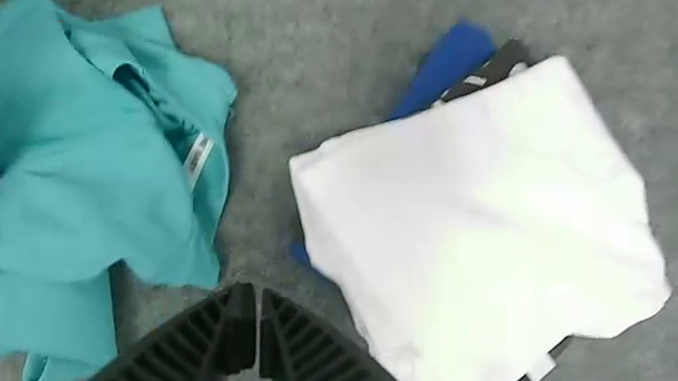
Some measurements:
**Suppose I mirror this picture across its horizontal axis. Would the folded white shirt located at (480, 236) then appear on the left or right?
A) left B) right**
B) right

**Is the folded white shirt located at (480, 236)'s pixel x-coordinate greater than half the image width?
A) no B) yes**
B) yes

